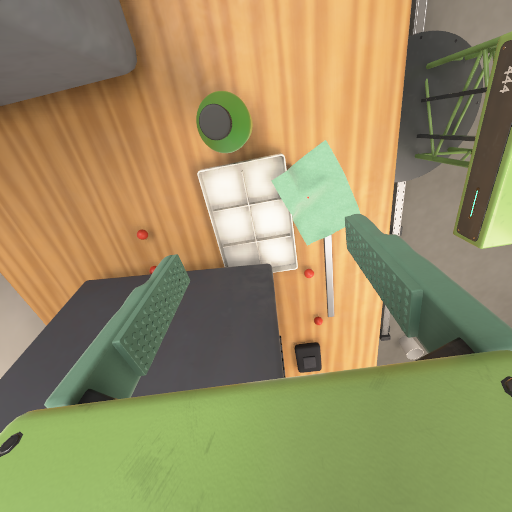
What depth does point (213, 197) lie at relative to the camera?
572 mm

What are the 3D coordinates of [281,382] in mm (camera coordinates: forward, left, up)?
(45, -5, -25)

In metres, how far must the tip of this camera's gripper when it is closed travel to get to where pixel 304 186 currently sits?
0.440

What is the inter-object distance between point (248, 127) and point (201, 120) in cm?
9.5

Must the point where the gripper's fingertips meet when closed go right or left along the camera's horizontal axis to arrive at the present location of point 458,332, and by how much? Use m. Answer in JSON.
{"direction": "right", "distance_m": 0.049}

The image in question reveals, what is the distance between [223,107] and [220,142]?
60mm

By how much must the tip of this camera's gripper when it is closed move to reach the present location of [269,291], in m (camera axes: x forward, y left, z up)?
(0.374, -0.027, -0.083)

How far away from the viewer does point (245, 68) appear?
451 mm

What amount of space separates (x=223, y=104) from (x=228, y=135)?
0.127 ft

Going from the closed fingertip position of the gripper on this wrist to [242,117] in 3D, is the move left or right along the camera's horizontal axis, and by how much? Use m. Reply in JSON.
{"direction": "left", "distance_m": 0.023}

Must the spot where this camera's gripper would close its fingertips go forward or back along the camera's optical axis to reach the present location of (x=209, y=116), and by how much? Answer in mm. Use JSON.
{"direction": "forward", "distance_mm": 139}

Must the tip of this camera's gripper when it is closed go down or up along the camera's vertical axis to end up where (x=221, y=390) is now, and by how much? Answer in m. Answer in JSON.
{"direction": "down", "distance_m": 0.030}

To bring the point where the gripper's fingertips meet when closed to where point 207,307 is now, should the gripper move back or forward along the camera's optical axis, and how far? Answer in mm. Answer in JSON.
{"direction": "forward", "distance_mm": 356}

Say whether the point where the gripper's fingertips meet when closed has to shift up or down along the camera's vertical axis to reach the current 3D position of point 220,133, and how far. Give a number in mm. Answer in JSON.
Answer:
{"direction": "up", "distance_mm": 153}

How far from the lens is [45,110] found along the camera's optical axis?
48.7 cm

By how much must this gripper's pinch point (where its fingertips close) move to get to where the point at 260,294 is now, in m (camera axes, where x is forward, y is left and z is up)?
(0.370, -0.007, -0.089)

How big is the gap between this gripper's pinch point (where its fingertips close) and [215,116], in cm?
22.5

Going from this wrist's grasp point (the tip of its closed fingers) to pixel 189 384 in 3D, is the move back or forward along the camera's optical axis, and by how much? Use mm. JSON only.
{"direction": "forward", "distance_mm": 226}

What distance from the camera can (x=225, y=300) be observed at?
51.3 cm

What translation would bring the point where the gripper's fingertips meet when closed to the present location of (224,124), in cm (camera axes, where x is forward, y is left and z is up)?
(14.3, 4.3, 16.2)
